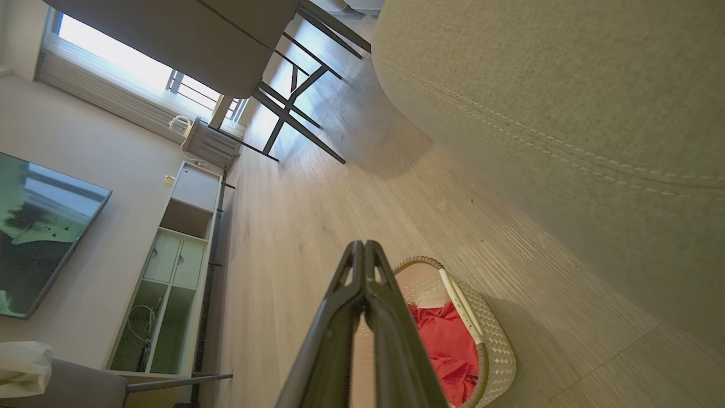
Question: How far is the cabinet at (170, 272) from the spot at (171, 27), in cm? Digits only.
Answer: 142.2

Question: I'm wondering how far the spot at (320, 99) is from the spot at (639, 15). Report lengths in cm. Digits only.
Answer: 162.7

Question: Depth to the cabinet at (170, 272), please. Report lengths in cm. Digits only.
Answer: 162.4

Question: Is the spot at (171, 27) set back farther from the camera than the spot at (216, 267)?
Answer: No

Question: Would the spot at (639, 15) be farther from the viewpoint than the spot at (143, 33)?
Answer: No

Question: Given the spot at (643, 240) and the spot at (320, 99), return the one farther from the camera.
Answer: spot at (320, 99)

